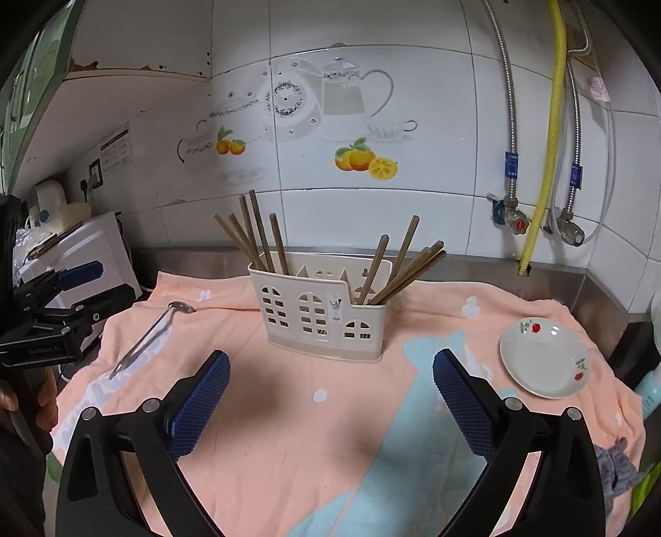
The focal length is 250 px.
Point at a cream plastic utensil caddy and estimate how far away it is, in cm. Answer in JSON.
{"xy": [308, 312], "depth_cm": 34.4}
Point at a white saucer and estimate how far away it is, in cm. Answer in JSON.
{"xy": [542, 355], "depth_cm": 30.6}
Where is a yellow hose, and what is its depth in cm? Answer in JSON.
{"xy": [533, 239], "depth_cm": 34.1}
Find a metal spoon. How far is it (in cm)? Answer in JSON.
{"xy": [175, 306], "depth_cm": 45.4}
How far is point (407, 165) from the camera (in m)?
0.356
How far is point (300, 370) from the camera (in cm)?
36.2
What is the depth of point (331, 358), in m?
0.380
